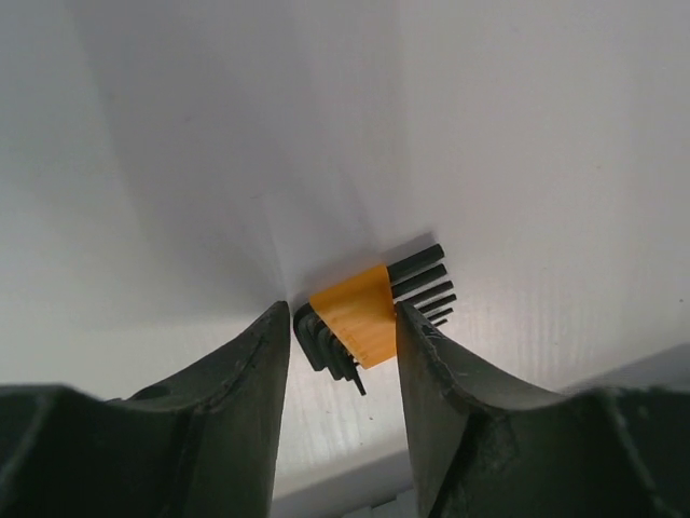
Operator: Estimate the distance from the camera to pixel column 368, row 25.
Robot: 12.2 cm
Operator: I'd like to know which is nearer the camera: pixel column 496, row 147 or pixel column 465, row 398.
Robot: pixel column 465, row 398
Operator: How much distance lies between pixel column 409, row 174 and pixel column 465, row 398, point to point?
Robot: 8.8 cm
Operator: Find the depth of pixel column 199, row 397.
Robot: 6.9 cm
